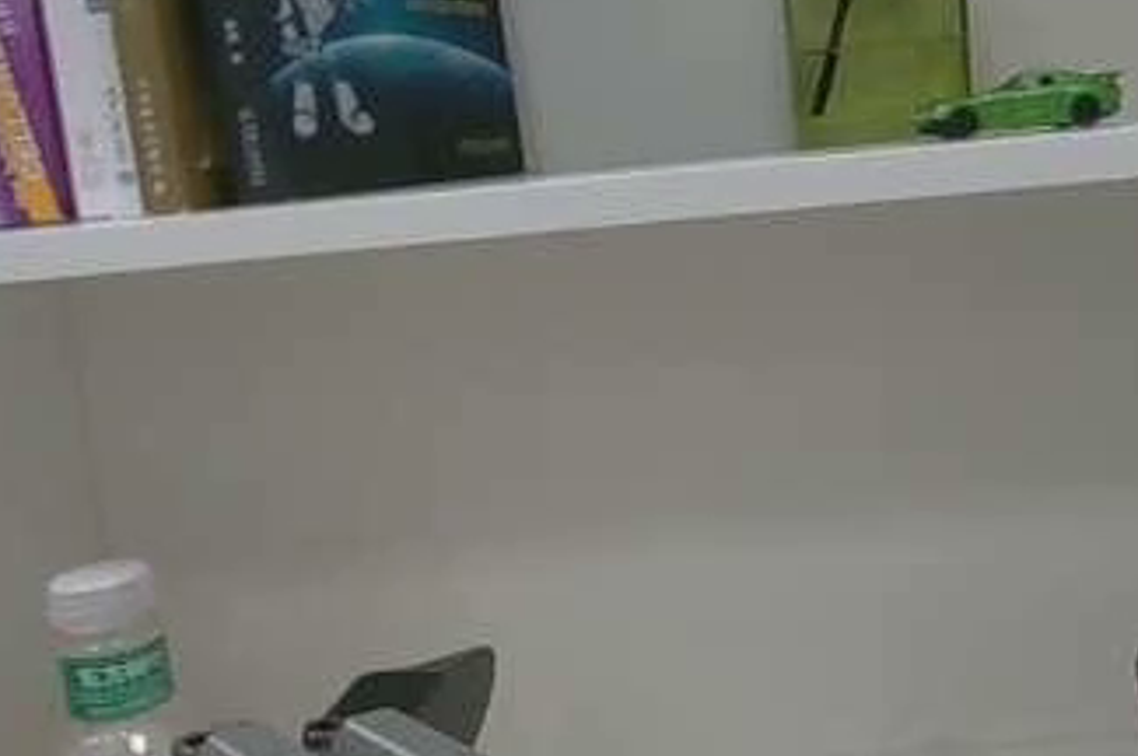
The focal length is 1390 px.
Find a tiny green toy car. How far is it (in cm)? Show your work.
Position in the image: (1020, 106)
Opposite edges: (934, 110), (1123, 96)
Apparent size = sqrt((1123 - 934)^2 + (110 - 96)^2) = 190 px
True size: about 7.5 cm
Depth = focal length * true size / apparent size = 1390 * 7.5 / 190 = 54.9 cm
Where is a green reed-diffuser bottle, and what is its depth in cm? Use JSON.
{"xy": [880, 33], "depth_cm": 67.4}
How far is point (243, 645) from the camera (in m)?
0.768
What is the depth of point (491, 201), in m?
0.470
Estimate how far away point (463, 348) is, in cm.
73.9
